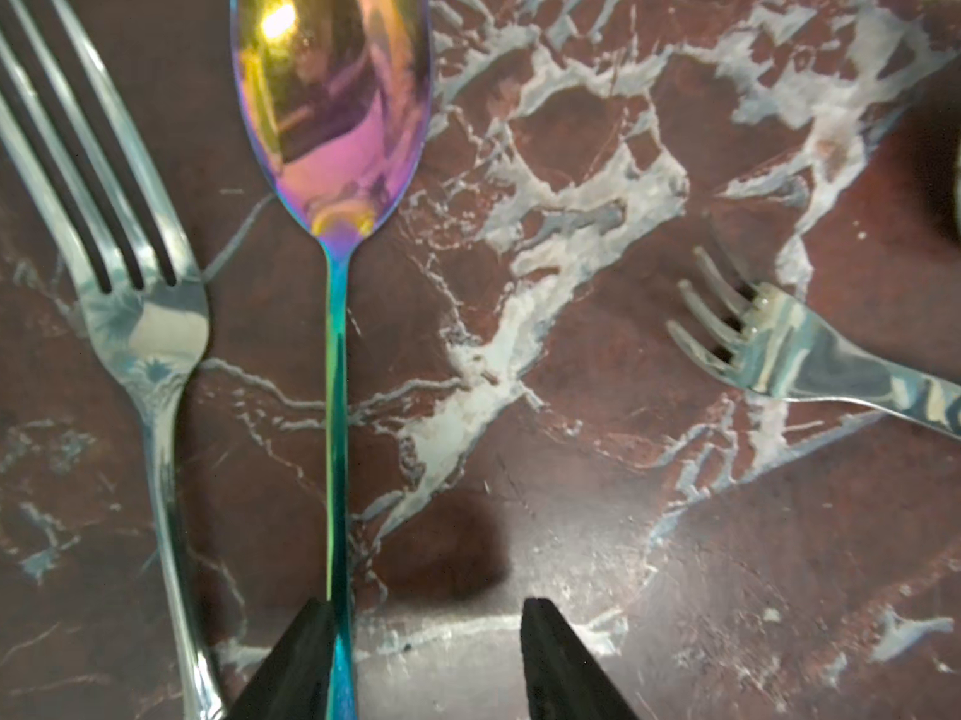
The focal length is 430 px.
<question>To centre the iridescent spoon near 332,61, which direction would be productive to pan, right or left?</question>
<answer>left</answer>
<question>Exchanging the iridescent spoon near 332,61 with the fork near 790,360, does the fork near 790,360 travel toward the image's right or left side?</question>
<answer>left</answer>
